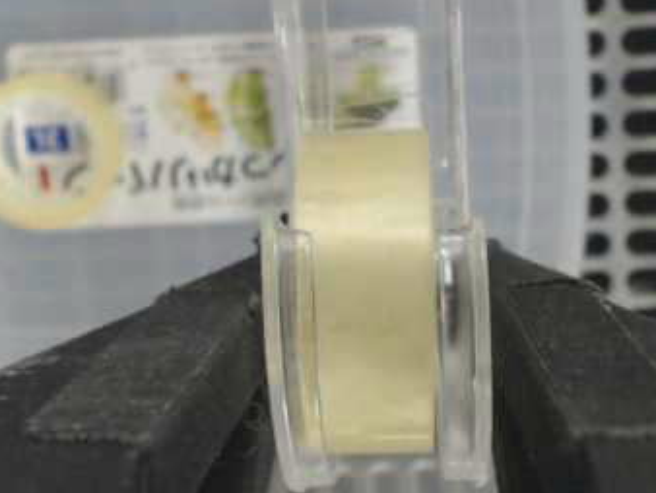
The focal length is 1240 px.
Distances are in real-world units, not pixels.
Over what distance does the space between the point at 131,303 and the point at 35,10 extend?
0.279 ft

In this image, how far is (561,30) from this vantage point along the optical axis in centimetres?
33.5

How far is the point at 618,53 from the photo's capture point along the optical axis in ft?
1.351

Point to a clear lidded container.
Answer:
(179, 18)

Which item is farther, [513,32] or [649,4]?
[649,4]

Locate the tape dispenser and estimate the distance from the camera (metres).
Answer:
(373, 290), 0.142 metres

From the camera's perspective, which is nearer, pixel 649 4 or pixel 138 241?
pixel 138 241

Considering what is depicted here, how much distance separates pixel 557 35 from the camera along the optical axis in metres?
0.335

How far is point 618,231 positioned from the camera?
42.6 cm

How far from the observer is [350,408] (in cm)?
14.7

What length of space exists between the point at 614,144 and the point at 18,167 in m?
0.199

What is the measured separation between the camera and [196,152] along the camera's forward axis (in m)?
0.346

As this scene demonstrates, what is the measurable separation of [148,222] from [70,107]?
0.038m

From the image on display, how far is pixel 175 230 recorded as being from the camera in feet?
1.151

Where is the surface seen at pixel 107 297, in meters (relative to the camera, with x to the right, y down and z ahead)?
(-0.062, 0.015, 0.355)

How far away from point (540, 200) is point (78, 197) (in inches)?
5.07

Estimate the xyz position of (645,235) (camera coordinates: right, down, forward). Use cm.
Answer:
(11.3, -0.4, 43.5)

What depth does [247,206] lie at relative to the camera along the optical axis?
0.349 meters
